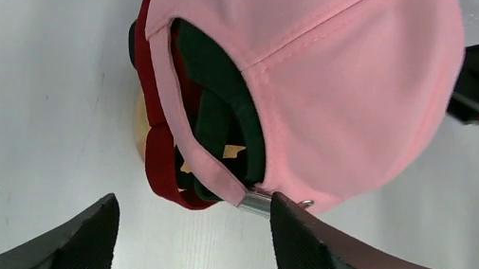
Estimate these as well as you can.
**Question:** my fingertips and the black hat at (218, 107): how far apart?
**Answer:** 0.053m

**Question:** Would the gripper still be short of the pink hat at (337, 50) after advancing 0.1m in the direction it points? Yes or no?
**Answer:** no

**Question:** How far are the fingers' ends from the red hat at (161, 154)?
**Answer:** 0.061m

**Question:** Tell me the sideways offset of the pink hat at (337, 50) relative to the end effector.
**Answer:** right 0.061m

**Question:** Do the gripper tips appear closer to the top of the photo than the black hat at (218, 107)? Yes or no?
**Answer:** no

